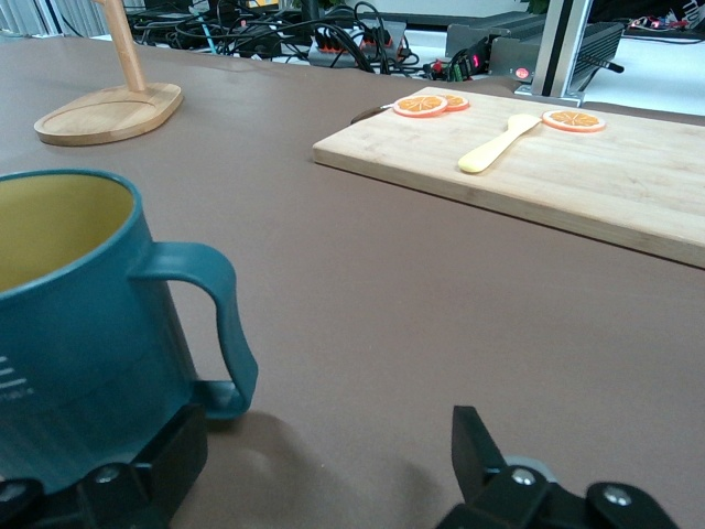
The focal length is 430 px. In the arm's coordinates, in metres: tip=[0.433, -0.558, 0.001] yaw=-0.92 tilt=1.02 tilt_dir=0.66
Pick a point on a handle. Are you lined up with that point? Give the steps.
Handle: pixel (194, 263)
Where the gripper would land if lowered vertically: (330, 448)
Offset right in the picture ≈ -0.038 m
Offset up in the picture ≈ 0.011 m
Picture right, in the arm's axes = (cos(yaw), sin(yaw)) = (cos(-0.92), sin(-0.92)) = (0.606, -0.796)
Picture up, in the arm's axes = (-sin(yaw), cos(yaw)) = (0.796, 0.606)
Move = offset right × picture right + offset up × picture up = -0.038 × (0.606, -0.796) + 0.011 × (0.796, 0.606) = (-0.014, 0.037) m
New position = tip + move = (0.433, -0.558) + (-0.014, 0.037) = (0.419, -0.521) m
Distance to move = √((-0.014)² + 0.037²) = 0.040 m
Lined up (within 0.02 m)? 0.040 ≥ 0.02, so no
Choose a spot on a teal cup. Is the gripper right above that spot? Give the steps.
Teal cup: pixel (96, 364)
Where the gripper would land if lowered vertically: (330, 448)
Offset right in the picture ≈ -0.066 m
Offset up in the picture ≈ -0.010 m (measured in the arm's xy plane; from this camera angle, the point appears above the landing spot)
Picture right, in the arm's axes = (cos(yaw), sin(yaw)) = (cos(-0.92), sin(-0.92)) = (0.606, -0.796)
Picture up, in the arm's axes = (-sin(yaw), cos(yaw)) = (0.796, 0.606)
Move = offset right × picture right + offset up × picture up = -0.066 × (0.606, -0.796) + (-0.010) × (0.796, 0.606) = (-0.048, 0.046) m
New position = tip + move = (0.433, -0.558) + (-0.048, 0.046) = (0.385, -0.512) m
Distance to move = √((-0.048)² + 0.046²) = 0.066 m
Lined up (within 0.02 m)? 0.066 ≥ 0.02, so no
